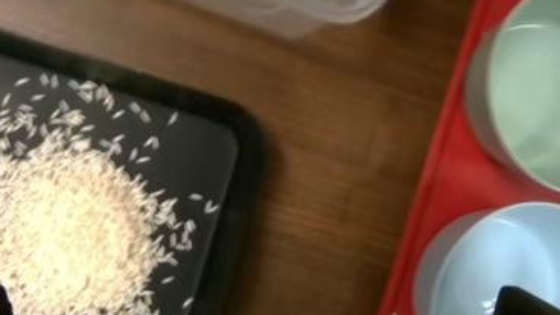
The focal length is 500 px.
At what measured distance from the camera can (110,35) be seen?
27.2cm

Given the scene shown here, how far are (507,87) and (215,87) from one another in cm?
18.3

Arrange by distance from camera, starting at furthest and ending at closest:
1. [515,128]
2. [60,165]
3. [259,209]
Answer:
1. [515,128]
2. [259,209]
3. [60,165]

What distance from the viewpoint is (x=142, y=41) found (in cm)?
27.5

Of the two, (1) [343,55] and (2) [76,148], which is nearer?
(2) [76,148]

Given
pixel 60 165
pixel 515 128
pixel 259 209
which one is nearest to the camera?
pixel 60 165

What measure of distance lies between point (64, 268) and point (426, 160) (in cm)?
22.0

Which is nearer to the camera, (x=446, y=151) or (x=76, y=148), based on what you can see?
(x=76, y=148)

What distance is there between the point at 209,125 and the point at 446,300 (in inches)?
7.08

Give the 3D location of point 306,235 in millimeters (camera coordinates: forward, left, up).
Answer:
(299, -16, -46)

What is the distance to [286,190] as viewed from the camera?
29.5 cm

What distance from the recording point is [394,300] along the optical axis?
309mm

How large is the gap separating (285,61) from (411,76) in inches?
3.15

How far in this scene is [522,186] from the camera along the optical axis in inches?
12.75

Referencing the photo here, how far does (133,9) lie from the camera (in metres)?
0.273

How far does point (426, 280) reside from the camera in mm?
299

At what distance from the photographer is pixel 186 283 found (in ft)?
0.929

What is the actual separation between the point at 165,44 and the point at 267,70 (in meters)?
0.061

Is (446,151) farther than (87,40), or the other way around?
(446,151)

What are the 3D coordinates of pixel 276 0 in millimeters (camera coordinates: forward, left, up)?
(190, 2, 61)

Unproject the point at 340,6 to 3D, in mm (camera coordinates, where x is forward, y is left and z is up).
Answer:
(207, -25, 64)

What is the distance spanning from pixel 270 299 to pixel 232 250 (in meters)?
0.039

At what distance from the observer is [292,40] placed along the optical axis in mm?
292
